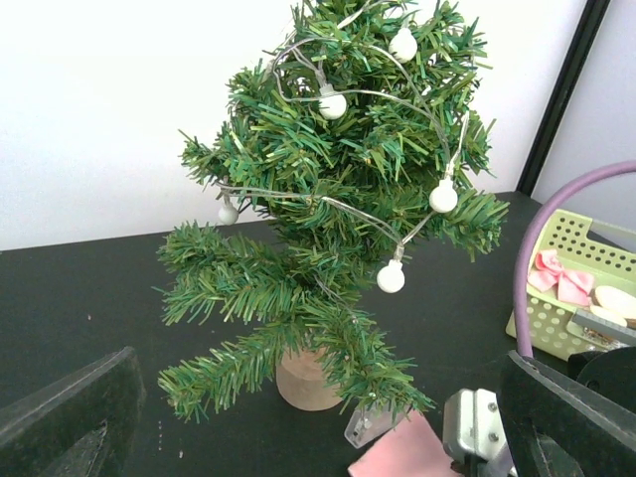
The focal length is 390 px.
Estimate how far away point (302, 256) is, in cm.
23.8
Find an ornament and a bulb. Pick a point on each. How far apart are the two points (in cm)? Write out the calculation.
Ornament: pixel (442, 199), depth ≈ 21.8 cm
Bulb: pixel (392, 275), depth ≈ 21.7 cm
Difference in the image plane ≈ 5.1 cm
Depth difference = 21.8 − 21.7 = 0.1 cm
Total distance = √(difference in the image plane² + depth difference²) = √(5.1² + 0.1²) = 5.1 cm
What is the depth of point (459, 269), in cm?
63.2
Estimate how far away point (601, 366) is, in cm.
21.0
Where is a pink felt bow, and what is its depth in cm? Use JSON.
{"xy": [574, 283], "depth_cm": 60.3}
